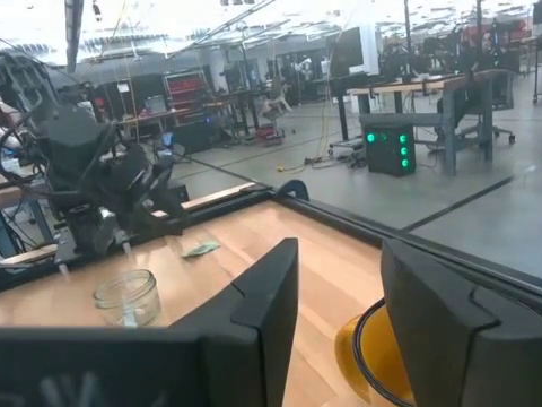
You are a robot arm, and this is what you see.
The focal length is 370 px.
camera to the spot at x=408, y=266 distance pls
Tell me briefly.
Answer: The range from the camera to the spot at x=408, y=266 is 8 cm.
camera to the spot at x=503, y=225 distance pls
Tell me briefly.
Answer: The range from the camera to the spot at x=503, y=225 is 216 cm.
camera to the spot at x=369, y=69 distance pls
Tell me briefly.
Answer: The range from the camera to the spot at x=369, y=69 is 343 cm.
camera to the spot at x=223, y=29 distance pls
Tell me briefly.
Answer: The range from the camera to the spot at x=223, y=29 is 463 cm.
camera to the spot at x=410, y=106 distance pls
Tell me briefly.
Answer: The range from the camera to the spot at x=410, y=106 is 367 cm.
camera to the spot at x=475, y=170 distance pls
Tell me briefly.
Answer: The range from the camera to the spot at x=475, y=170 is 318 cm.
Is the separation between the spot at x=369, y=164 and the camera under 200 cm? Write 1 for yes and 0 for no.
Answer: 0
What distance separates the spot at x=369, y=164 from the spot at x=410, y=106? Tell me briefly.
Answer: Measured point to point, the spot at x=369, y=164 and the spot at x=410, y=106 are 74 cm apart.
